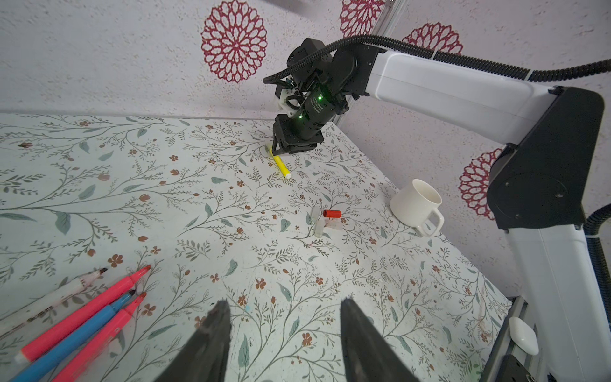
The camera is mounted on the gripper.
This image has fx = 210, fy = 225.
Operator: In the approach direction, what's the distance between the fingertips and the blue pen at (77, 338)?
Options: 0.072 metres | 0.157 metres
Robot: 0.072 metres
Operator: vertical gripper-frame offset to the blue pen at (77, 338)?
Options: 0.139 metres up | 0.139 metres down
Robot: 0.139 metres down
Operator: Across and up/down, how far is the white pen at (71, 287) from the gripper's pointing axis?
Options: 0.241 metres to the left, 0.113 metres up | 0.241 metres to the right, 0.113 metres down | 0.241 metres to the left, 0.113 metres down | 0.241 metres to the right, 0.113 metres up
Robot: 0.241 metres to the left, 0.113 metres down
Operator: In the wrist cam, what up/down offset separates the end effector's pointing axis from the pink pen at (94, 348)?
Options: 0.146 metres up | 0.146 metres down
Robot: 0.146 metres down
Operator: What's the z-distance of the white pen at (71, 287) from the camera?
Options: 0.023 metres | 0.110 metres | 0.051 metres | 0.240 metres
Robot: 0.240 metres
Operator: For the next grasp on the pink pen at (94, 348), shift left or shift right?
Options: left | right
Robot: left
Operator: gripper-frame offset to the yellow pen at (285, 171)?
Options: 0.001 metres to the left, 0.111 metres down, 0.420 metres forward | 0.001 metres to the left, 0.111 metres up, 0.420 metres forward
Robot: 0.001 metres to the left, 0.111 metres down, 0.420 metres forward
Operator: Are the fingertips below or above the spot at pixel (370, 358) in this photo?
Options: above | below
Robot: above
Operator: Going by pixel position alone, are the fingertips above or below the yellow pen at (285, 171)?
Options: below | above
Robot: below
